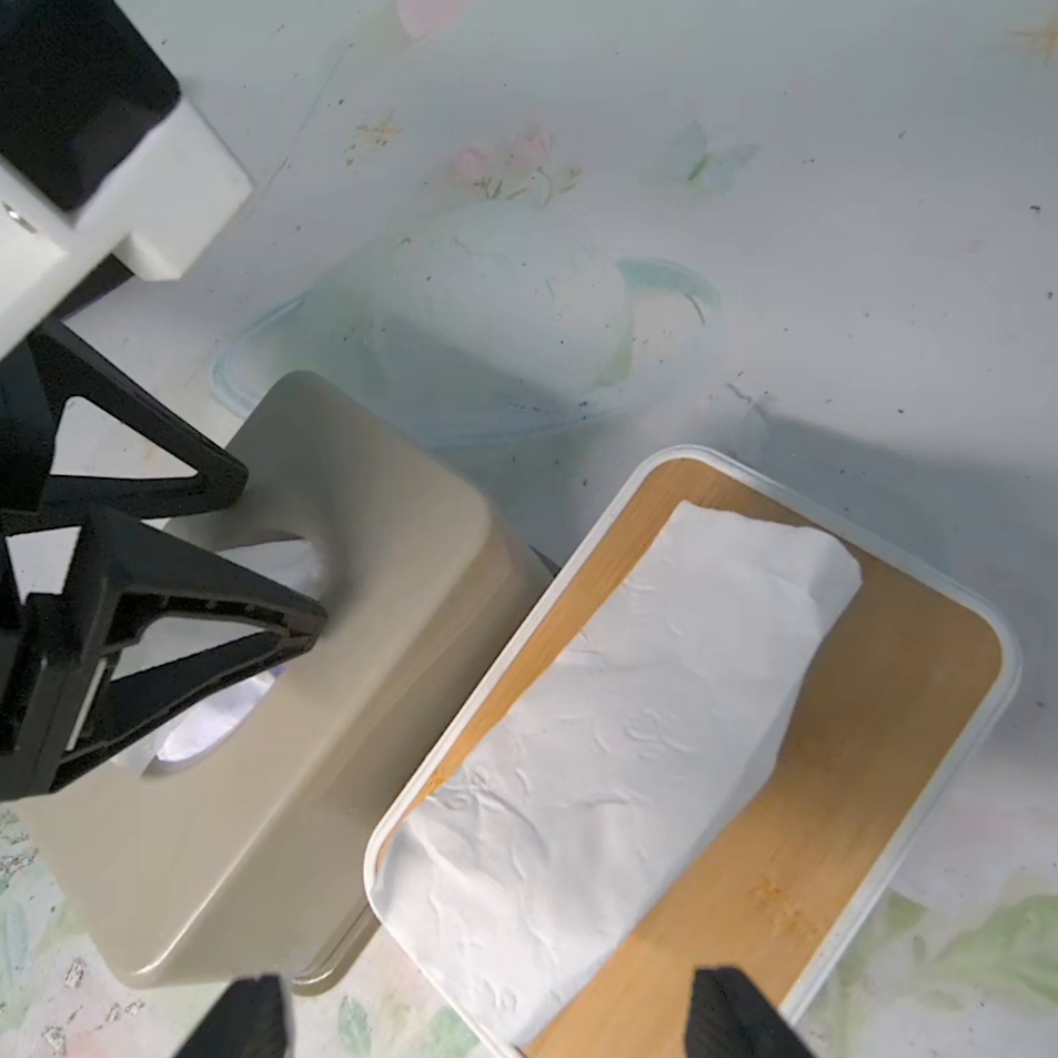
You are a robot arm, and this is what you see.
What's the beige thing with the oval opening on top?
A tissue box

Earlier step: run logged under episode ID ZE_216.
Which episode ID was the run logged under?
The run was logged under episode ID ZE_216.

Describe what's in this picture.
A black and white gripper reaches into the opening of a beige tissue box, next to a white-rimmed wood-look tray holding a folded white tissue, all on a floral-patterned surface.

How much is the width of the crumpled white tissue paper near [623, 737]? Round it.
Approximately 2 inches.

